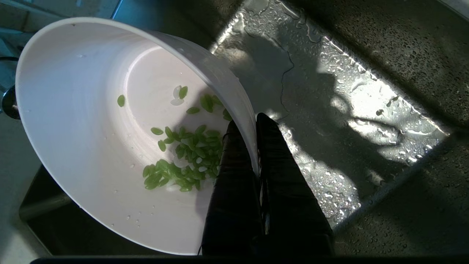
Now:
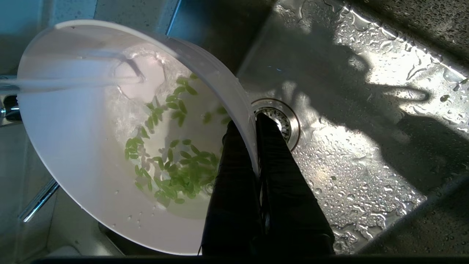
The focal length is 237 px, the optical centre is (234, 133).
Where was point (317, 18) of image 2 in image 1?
[276, 25]
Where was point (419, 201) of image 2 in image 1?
[354, 208]
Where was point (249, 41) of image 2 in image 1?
[211, 39]
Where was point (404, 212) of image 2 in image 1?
[341, 219]
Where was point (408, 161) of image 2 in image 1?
[347, 168]
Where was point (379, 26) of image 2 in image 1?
[328, 40]
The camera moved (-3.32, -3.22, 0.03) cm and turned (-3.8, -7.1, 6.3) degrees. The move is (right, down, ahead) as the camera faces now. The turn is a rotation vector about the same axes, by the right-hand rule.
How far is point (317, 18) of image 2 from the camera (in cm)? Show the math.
Match in image 1: (276, 25)
Lens distortion: small
Without the rotation = (276, 25) rotated by (3.8, 7.1, -6.3) degrees = (295, -4)
Disparity in x = 295 - 317 = -22 px
Pixels from centre = 295 - 234 = 61 px
Depth = (focal length * move right - pixels from centre * move ahead) / disparity = (237 * (-3.32) - 61 * 0.03) / (-22) = (-786.84 - 1.83) / (-22) = -788.67 / (-22) = 35.8 cm
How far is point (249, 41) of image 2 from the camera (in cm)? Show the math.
Match in image 1: (211, 39)
Lens distortion: small
Without the rotation = (211, 39) rotated by (3.8, 7.1, -6.3) degrees = (229, 23)
Disparity in x = 229 - 249 = -20 px
Pixels from centre = 229 - 234 = -5 px
Depth = (focal length * move right - pixels from centre * move ahead) / disparity = (237 * (-3.32) - (-5) * 0.03) / (-20) = (-786.84 - (-0.15)) / (-20) = -786.69 / (-20) = 39.3 cm
